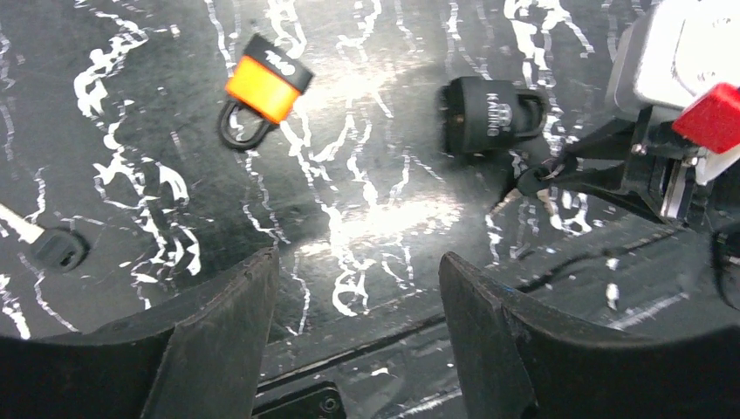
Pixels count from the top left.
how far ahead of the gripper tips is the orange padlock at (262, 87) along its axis Around 13.7 centimeters.
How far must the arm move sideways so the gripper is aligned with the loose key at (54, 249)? Left by 20.0 centimeters.
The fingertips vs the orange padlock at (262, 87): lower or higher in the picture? Lower.
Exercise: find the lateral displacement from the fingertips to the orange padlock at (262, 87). Left by 6.3 centimeters.
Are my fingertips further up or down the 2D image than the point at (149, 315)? Up.
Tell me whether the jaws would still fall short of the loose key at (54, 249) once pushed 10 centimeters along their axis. Nope.
